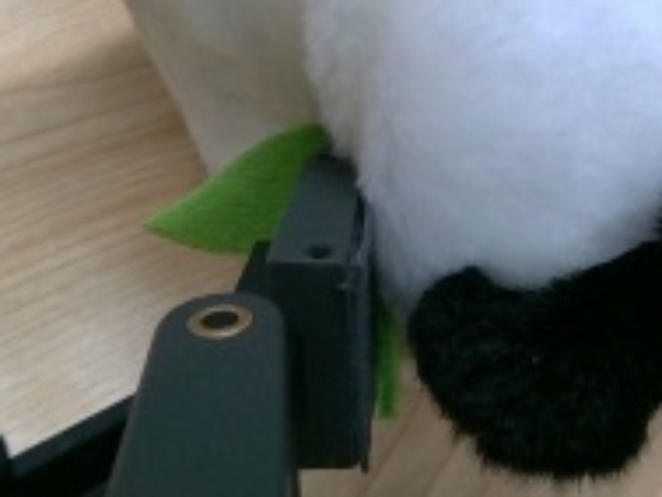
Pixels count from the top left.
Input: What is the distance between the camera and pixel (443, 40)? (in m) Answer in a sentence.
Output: From the lens, pixel (443, 40) is about 0.085 m away.
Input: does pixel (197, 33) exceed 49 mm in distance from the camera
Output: yes
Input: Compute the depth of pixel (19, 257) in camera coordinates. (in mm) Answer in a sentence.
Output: From the viewpoint of this photo, pixel (19, 257) is 139 mm away.
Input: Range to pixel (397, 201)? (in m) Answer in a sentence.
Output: Looking through the camera, pixel (397, 201) is about 0.090 m away.
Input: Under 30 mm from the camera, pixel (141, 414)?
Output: no
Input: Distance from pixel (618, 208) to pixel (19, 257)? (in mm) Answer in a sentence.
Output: Pixel (19, 257) and pixel (618, 208) sit about 101 mm from each other.
